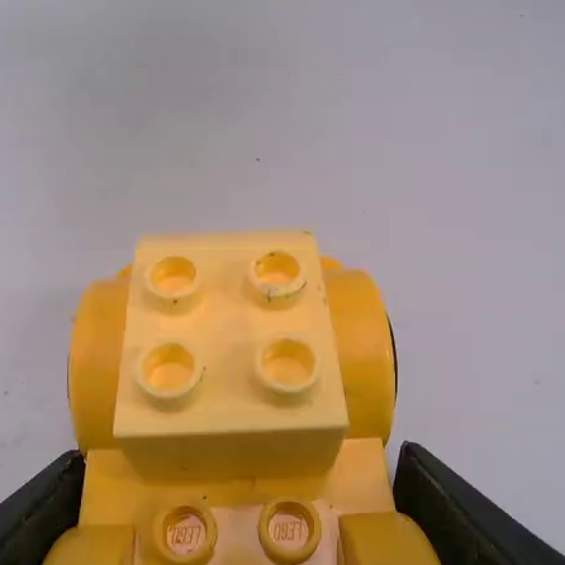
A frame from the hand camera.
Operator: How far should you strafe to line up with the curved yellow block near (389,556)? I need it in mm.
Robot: 20 millimetres to the right
